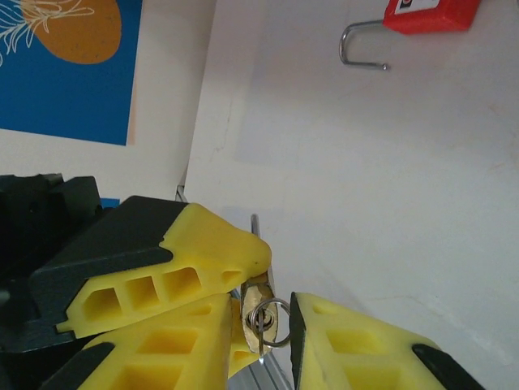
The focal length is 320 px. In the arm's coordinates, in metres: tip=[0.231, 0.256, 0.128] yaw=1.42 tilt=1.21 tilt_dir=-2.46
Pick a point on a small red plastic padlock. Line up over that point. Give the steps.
Small red plastic padlock: pixel (408, 16)
Spot straight below the gripper: (489, 293)
Gap right in the image: about -0.009 m
Gap up in the image: about 0.148 m
Image right, in the arm's axes = (cos(yaw), sin(yaw)) = (cos(1.42), sin(1.42)) = (0.150, 0.989)
Image up, in the arm's axes = (-sin(yaw), cos(yaw)) = (-0.989, 0.150)
Move = gap right * image right + gap up * image up = -0.009 * (0.150, 0.989) + 0.148 * (-0.989, 0.150) = (-0.148, 0.013) m
Goal = tip + move = (0.231, 0.256) + (-0.148, 0.013) = (0.083, 0.269) m
Distance to move = sqrt((-0.148)^2 + 0.013^2) = 0.149 m
Lined up to begin with (within 0.02 m)? 0.149 >= 0.02, so no
